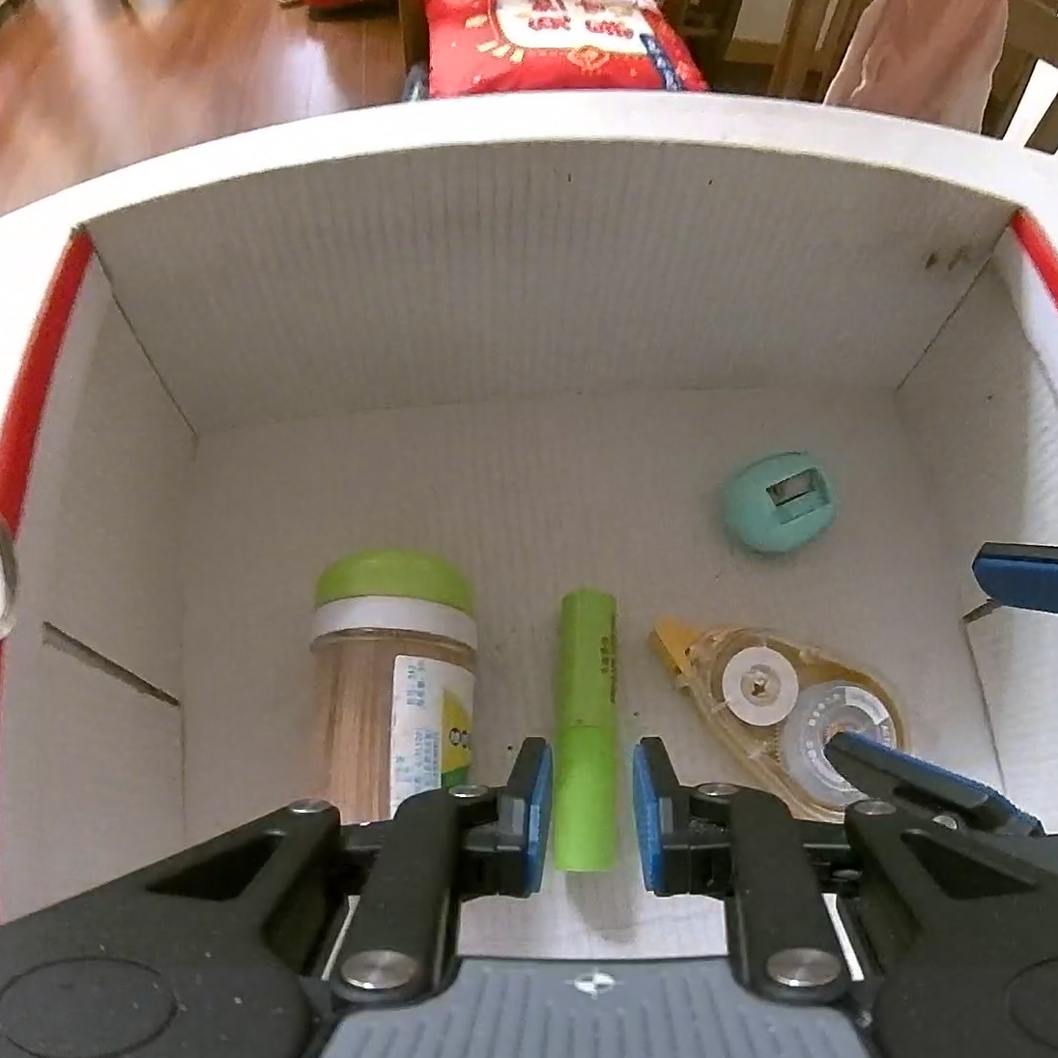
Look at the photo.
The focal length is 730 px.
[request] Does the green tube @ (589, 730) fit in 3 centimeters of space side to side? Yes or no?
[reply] Yes
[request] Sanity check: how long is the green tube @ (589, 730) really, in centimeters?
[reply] It's about 8.1 centimeters long.
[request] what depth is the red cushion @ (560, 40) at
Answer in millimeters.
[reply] It's roughly 668 millimeters from the lens.
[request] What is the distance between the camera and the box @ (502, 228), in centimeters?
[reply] Roughly 17.7 centimeters from the viewpoint.
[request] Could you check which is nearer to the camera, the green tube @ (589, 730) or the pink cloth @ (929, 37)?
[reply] I'd say the green tube.
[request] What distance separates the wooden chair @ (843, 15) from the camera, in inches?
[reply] 23.0 inches.
